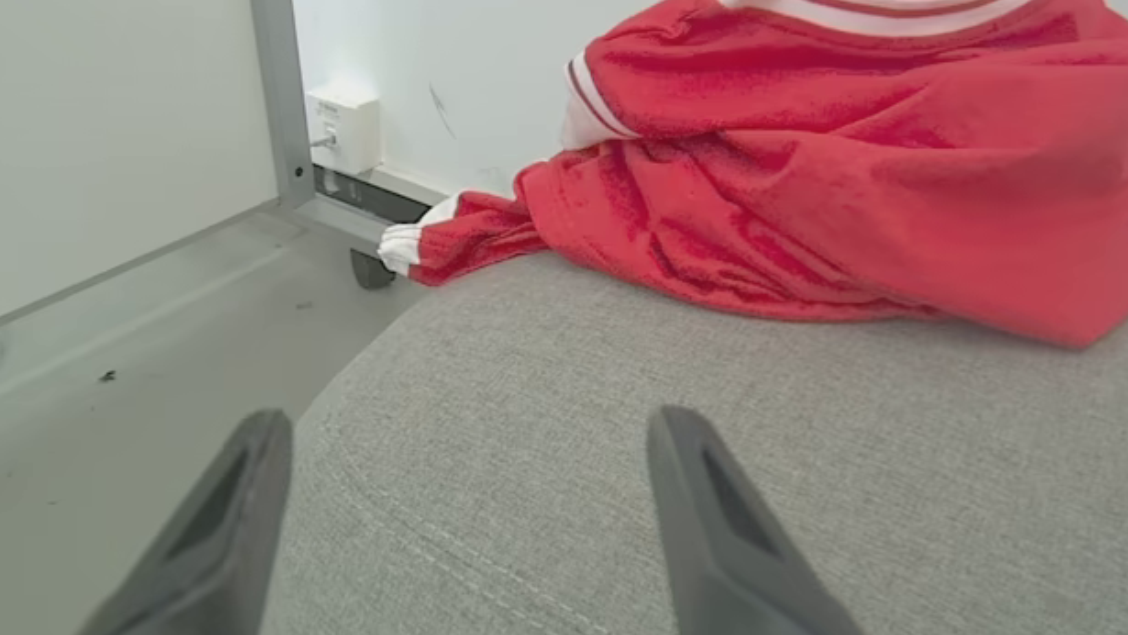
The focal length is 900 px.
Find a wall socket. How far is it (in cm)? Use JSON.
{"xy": [349, 151], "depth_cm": 113.6}
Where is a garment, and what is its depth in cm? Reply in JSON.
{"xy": [870, 147], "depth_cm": 30.5}
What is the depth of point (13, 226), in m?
0.82
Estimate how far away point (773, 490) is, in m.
0.28
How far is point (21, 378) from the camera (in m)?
0.91
